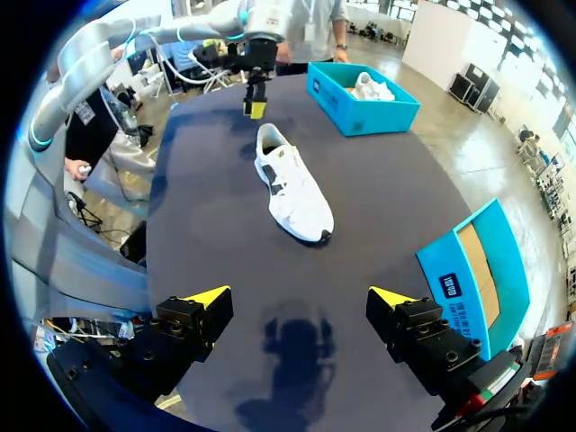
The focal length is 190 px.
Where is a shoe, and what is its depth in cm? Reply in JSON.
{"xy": [299, 206], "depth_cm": 36.0}
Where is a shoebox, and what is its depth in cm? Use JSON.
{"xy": [355, 117], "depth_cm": 48.8}
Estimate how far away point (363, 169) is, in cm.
49.7
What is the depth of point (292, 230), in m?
0.366
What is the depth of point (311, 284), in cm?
36.3
